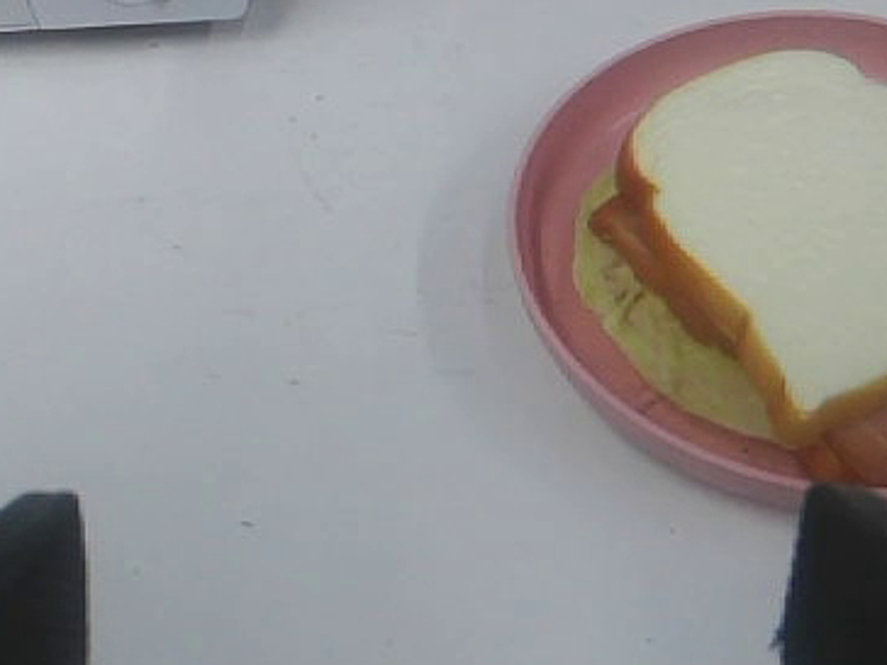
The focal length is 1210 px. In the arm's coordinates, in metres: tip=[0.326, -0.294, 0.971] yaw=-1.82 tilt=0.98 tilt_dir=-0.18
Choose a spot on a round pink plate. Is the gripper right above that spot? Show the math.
Round pink plate: pixel (534, 247)
Spot straight below the gripper: below the picture
Offset right in the picture ≈ 0.018 m
Offset up in the picture ≈ 0.205 m
Picture right, in the arm's axes = (cos(yaw), sin(yaw)) = (cos(-1.82), sin(-1.82)) = (-0.247, -0.969)
Picture up, in the arm's axes = (-sin(yaw), cos(yaw)) = (0.969, -0.247)
Move = offset right × picture right + offset up × picture up = 0.018 × (-0.247, -0.969) + 0.205 × (0.969, -0.247) = (0.194, -0.068) m
New position = tip + move = (0.326, -0.294) + (0.194, -0.068) = (0.520, -0.362) m
Distance to move = √(0.194² + (-0.068)²) = 0.206 m
Lined up (within 0.02 m)? 0.206 ≥ 0.02, so no
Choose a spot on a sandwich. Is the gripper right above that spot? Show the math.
Sandwich: pixel (854, 247)
Spot straight below the gripper: below the picture
Offset right in the picture ≈ 0.114 m
Offset up in the picture ≈ 0.176 m
Picture right, in the arm's axes = (cos(yaw), sin(yaw)) = (cos(-1.82), sin(-1.82)) = (-0.247, -0.969)
Picture up, in the arm's axes = (-sin(yaw), cos(yaw)) = (0.969, -0.247)
Move = offset right × picture right + offset up × picture up = 0.114 × (-0.247, -0.969) + 0.176 × (0.969, -0.247) = (0.142, -0.154) m
New position = tip + move = (0.326, -0.294) + (0.142, -0.154) = (0.468, -0.448) m
Distance to move = √(0.142² + (-0.154)²) = 0.209 m
Lined up (within 0.02 m)? 0.209 ≥ 0.02, so no
